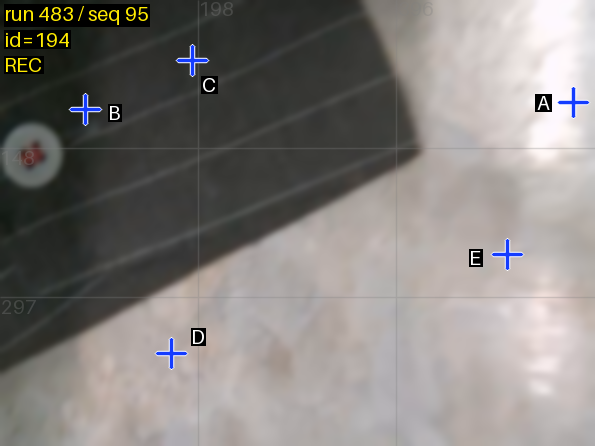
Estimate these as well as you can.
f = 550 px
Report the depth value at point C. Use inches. About 4.0 in from the camera.
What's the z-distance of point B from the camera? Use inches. About 3.9 in from the camera.
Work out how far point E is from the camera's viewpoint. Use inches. 4.2 in.
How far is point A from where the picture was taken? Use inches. 4.2 in, roughly.
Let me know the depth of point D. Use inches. It's about 4.1 in away.
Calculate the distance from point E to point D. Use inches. roughly 2.4 in
